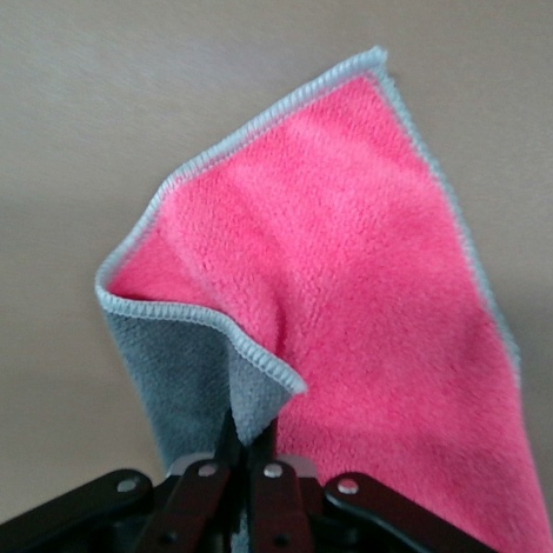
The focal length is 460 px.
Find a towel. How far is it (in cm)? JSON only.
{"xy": [298, 281], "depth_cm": 15.3}
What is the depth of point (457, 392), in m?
0.16
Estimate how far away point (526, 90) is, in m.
0.15
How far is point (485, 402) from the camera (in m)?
0.16
